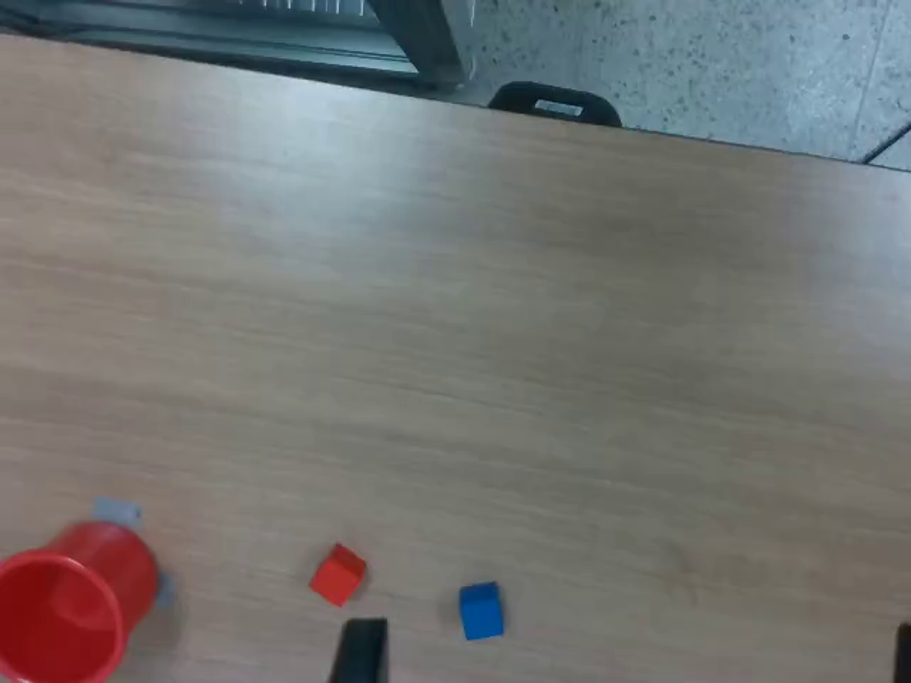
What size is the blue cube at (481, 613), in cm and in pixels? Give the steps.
Actual size ≈ 3.2 cm
Opposite edges: (476, 586), (486, 636)
Size in the image = sqrt((486 - 476)^2 + (636 - 586)^2) = 51 px
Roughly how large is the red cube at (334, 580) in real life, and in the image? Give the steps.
Actual size ≈ 3.3 cm
Opposite edges: (323, 596), (355, 554)
Size in the image = sqrt((355 - 323)^2 + (596 - 554)^2) = 53 px
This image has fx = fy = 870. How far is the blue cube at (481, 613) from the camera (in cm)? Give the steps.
Distance = focal length * actual size / size in the image = 870 * 3.2 / 51 = 54.6 cm
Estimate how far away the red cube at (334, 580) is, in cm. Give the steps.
Distance = focal length * actual size / size in the image = 870 * 3.3 / 53 = 54.2 cm
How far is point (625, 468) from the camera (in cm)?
56.7
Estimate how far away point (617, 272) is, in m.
0.54
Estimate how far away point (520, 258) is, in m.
0.55
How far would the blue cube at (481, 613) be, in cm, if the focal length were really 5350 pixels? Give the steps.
Distance = focal length * actual size / size in the image = 5350 * 3.2 / 51 = 335.7 cm
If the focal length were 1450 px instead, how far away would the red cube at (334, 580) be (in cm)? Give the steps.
Distance = focal length * actual size / size in the image = 1450 * 3.3 / 53 = 90.3 cm
